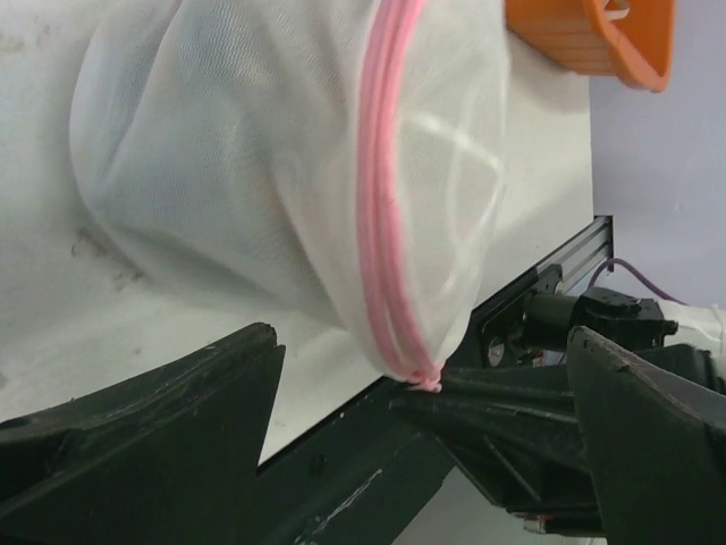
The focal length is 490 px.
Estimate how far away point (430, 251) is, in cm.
16.3
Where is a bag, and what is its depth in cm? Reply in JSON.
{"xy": [288, 122], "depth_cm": 14.7}
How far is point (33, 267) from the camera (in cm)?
19.1
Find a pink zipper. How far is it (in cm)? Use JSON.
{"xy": [395, 328], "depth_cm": 15.7}
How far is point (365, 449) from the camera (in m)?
0.358
